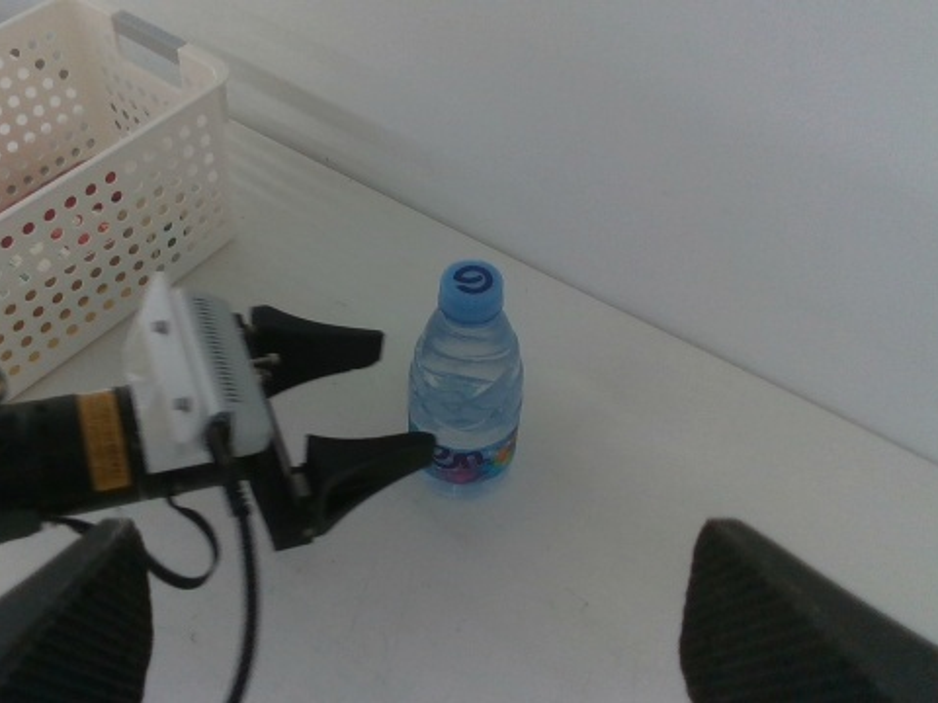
### The bottle: still ahead of the fingertips after they advance 17 centimetres in the direction they face?
(A) No
(B) Yes
(B)

### Where's the bottle relative to the claw, left or right?
(A) right
(B) left
(A)

